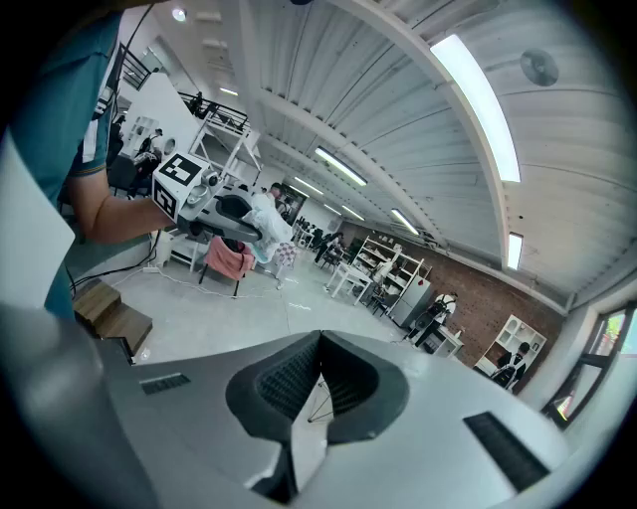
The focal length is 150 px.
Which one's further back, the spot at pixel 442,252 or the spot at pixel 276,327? the spot at pixel 442,252
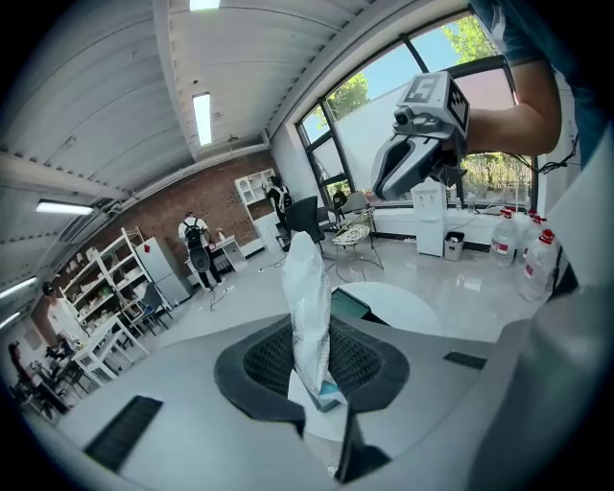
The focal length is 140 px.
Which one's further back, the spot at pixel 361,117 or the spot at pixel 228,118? the spot at pixel 228,118
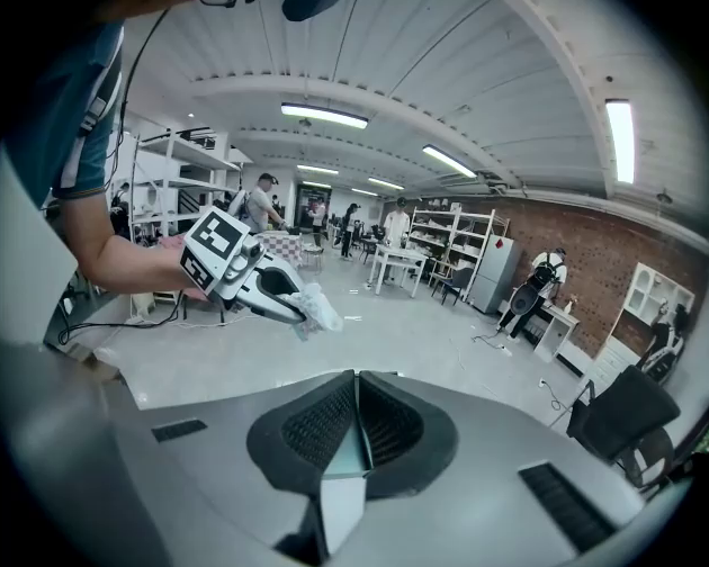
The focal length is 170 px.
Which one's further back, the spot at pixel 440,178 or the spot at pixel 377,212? the spot at pixel 377,212
